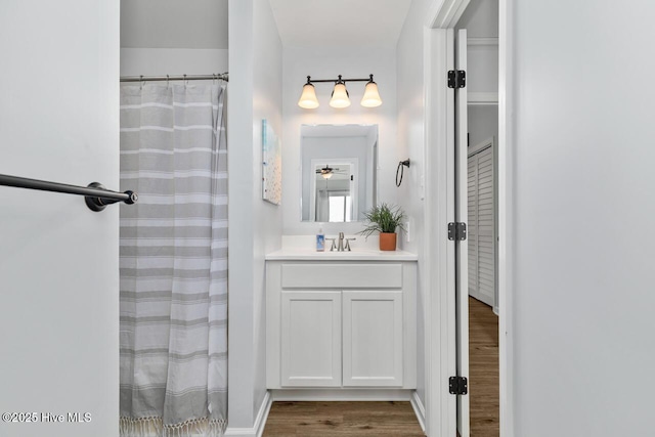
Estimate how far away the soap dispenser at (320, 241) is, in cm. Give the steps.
Endpoints: (320, 227), (320, 252)
Actual span: about 18.4 cm
Apparent span = 252 - 227 = 25 px
Focal length: about 390 px
Distance = focal length * actual span / apparent span = 390 * 18.4 / 25 = 287.0 cm
